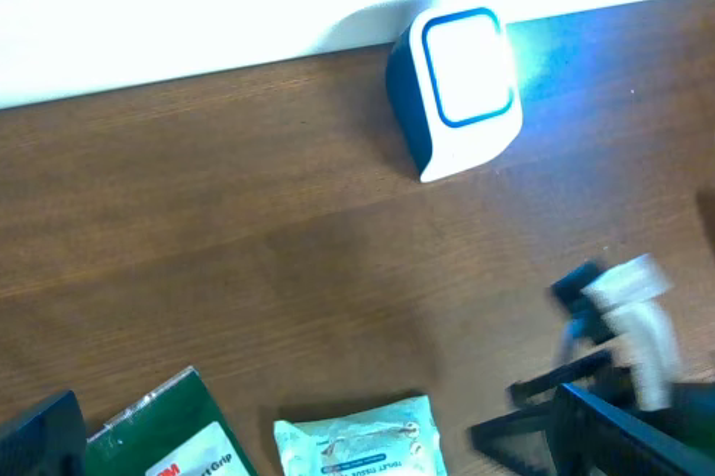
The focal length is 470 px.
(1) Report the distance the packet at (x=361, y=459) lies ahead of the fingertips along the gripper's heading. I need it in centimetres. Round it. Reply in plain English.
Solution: Counting only the direction the gripper points, the packet at (x=361, y=459) is ahead of the jaw tips by 17 centimetres.
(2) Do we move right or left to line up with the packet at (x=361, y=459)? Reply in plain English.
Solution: Relative to the end effector, the packet at (x=361, y=459) falls on the right.
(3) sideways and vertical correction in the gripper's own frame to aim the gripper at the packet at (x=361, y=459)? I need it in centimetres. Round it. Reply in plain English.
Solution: Aligning the claw with the packet at (x=361, y=459) in the end effector's frame takes 3 centimetres to the right and 22 centimetres down.
